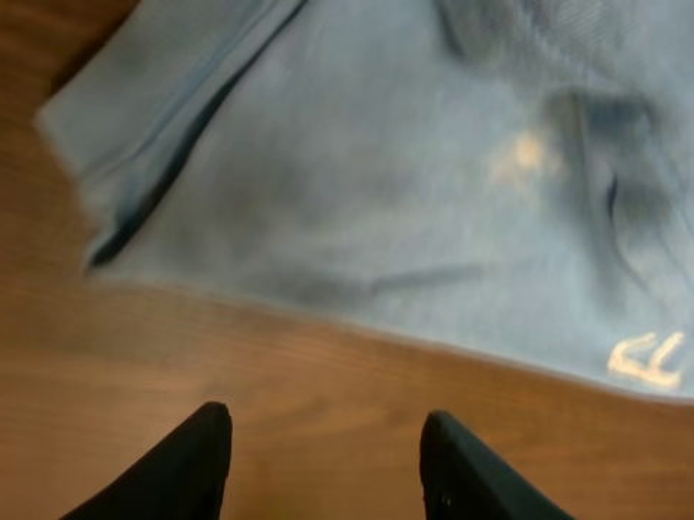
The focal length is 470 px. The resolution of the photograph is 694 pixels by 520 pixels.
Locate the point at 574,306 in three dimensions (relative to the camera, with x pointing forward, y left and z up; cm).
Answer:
(15.8, -7.5, -1.6)

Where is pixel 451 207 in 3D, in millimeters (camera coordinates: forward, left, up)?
(128, -28, 14)

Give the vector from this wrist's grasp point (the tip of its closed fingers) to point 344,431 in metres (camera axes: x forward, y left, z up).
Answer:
(0.087, -0.003, -0.033)

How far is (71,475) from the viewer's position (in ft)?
0.583

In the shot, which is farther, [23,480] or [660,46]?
[23,480]

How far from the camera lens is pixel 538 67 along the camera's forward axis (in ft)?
0.353

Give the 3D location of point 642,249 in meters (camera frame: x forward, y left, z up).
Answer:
(0.144, -0.089, 0.003)

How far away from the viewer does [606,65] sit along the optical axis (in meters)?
0.109

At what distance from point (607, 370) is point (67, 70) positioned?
0.643 feet

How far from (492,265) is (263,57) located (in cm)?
8.7

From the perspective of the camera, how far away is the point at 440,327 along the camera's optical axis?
155 millimetres

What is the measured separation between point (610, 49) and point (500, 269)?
6.4 centimetres

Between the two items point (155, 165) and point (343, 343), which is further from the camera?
point (343, 343)

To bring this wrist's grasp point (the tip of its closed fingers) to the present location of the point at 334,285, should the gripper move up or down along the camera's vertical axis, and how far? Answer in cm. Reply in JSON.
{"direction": "up", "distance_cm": 2.7}

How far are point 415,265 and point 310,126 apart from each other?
5.1cm

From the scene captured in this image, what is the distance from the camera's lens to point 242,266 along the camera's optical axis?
13.0 centimetres

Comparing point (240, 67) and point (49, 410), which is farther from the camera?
point (49, 410)

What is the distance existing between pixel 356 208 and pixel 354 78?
0.106ft

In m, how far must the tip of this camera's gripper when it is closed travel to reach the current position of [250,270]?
0.052

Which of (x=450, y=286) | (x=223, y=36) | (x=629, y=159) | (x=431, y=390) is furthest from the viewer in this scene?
(x=431, y=390)

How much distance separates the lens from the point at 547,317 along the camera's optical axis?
15.9 centimetres

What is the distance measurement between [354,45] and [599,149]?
6.9cm

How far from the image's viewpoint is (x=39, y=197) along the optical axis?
113mm

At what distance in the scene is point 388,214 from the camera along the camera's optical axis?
0.126m

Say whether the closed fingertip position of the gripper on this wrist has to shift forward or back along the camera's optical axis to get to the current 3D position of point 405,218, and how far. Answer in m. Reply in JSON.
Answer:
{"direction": "forward", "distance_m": 0.032}

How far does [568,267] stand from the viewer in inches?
5.80

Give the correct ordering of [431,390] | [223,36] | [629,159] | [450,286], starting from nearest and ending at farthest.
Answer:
[223,36]
[629,159]
[450,286]
[431,390]
